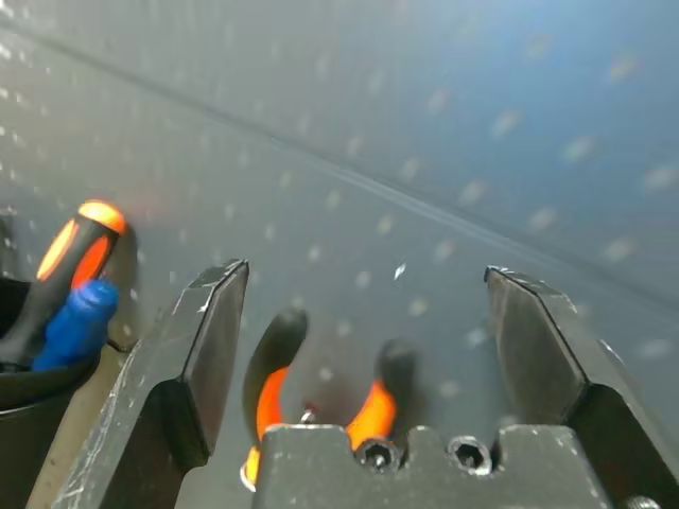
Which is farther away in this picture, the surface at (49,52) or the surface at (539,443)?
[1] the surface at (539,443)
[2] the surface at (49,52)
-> [2]
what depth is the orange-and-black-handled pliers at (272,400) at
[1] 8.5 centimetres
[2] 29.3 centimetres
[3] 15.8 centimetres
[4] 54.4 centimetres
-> [3]
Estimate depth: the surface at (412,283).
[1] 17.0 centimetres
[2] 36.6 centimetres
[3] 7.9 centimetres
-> [1]
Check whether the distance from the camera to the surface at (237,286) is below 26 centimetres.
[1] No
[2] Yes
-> [2]
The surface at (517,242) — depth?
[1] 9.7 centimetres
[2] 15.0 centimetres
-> [2]
